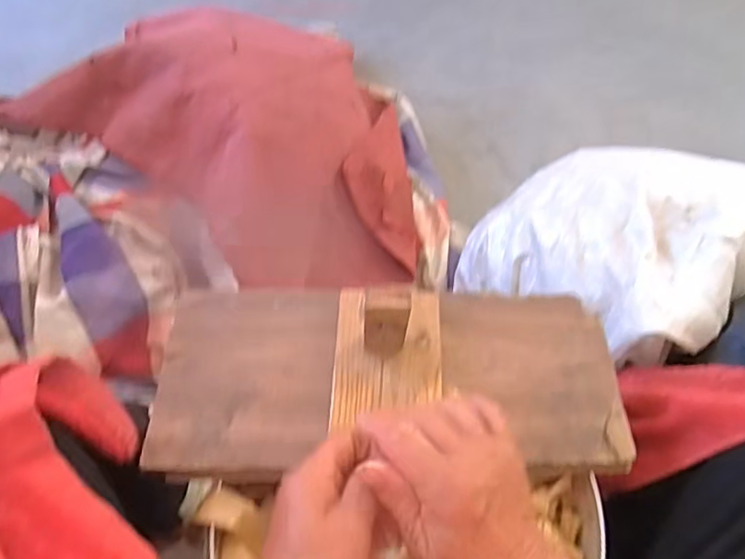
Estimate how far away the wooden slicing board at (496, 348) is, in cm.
49.8
